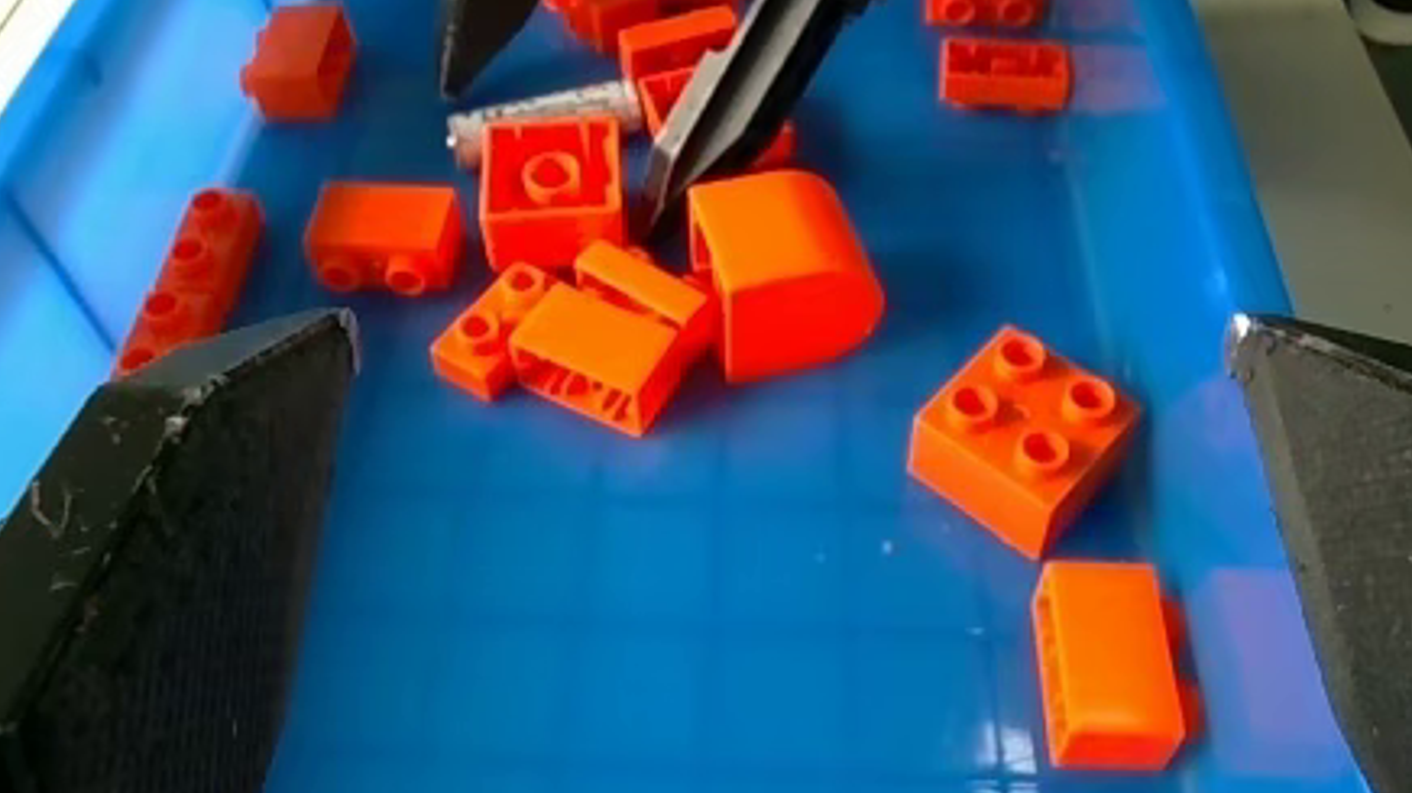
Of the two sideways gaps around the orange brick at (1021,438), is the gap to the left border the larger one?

yes

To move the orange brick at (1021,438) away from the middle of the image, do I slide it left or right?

right

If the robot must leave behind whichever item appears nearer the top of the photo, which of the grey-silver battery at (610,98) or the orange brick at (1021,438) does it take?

the orange brick

